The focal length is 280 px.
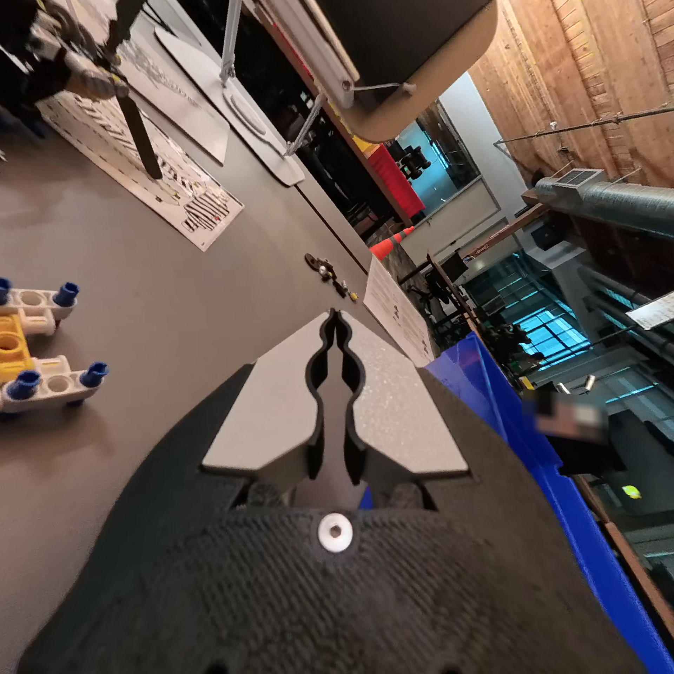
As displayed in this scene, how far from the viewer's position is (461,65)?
36.0 cm

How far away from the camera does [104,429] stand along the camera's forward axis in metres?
0.104

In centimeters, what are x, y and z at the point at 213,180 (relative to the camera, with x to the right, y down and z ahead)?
(-11.5, -14.5, 26.2)

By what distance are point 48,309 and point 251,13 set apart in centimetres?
184.9

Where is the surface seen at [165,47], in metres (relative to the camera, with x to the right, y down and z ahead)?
(-0.207, -0.351, 0.343)

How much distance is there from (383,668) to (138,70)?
0.407 m

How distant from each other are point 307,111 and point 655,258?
5.469m

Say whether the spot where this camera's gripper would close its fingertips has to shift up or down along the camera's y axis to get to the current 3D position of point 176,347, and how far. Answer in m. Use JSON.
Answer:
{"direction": "down", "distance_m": 0.020}

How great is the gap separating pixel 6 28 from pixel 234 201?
166 mm

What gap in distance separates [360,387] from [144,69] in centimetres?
37.5

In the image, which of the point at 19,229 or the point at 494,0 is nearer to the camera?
the point at 19,229

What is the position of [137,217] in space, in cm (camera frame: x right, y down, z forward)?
(-12.0, -7.2, 16.9)

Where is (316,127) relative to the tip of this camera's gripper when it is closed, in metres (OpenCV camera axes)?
(-0.110, -1.130, 1.390)

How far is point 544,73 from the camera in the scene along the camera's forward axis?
3.954m

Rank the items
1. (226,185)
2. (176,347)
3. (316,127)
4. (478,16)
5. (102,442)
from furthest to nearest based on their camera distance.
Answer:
(316,127) > (478,16) > (226,185) > (176,347) > (102,442)

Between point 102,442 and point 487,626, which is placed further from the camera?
point 102,442

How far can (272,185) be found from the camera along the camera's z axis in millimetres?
379

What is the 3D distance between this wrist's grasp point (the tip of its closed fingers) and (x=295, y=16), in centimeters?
36.2

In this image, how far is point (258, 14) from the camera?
4.073ft

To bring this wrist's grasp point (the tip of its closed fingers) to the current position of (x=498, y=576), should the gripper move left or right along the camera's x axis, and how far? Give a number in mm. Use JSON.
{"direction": "right", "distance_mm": 26}

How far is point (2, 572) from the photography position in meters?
0.073

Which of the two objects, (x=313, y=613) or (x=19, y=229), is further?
(x=19, y=229)

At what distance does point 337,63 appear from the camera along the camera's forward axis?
1.029 ft

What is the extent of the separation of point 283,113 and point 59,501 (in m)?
3.636

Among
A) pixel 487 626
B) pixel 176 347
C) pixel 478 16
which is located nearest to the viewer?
pixel 487 626

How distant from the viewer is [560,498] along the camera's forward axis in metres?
0.323

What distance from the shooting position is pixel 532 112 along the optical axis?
16.349ft
